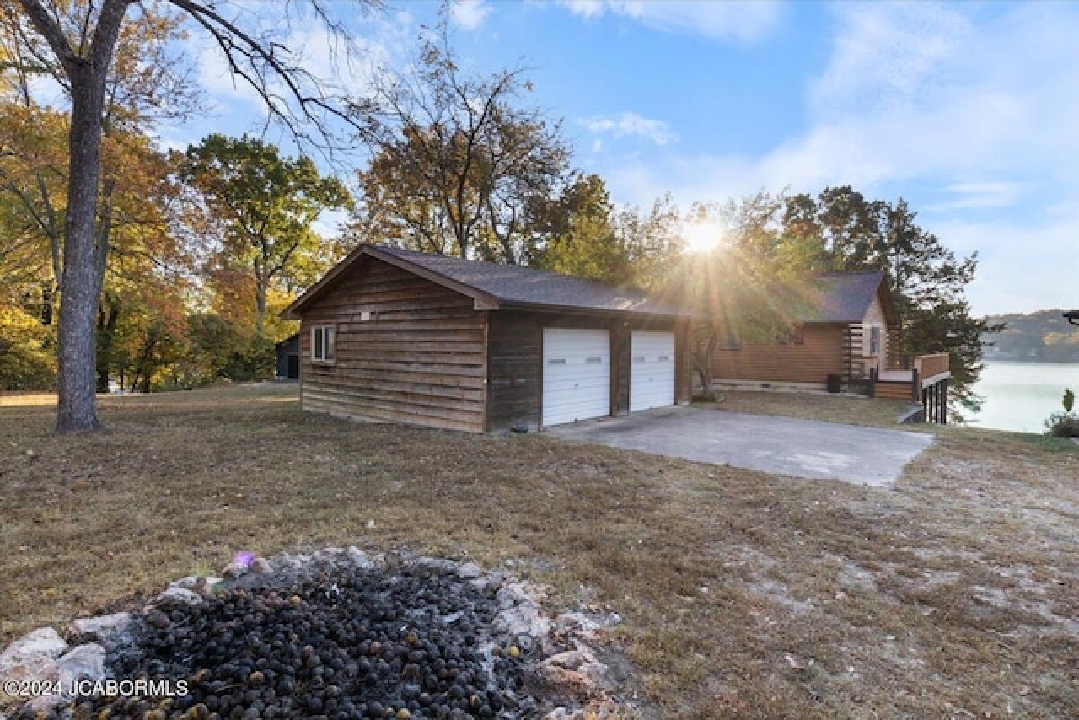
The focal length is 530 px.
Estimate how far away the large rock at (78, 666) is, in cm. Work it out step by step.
Endpoints: (56, 663), (105, 663)
Actual size ~ 20.2 cm
Apparent size = 105 - 56 = 49 px
Distance from the camera = focal length * actual size / apparent size = 530 * 20.2 / 49 = 218.5 cm
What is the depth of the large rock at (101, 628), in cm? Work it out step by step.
Endpoints: (67, 635), (133, 625)
Actual size ~ 31.1 cm
Apparent size = sqrt((133 - 67)**2 + (635 - 625)**2) = 67 px
Distance from the camera = focal length * actual size / apparent size = 530 * 31.1 / 67 = 246.0 cm
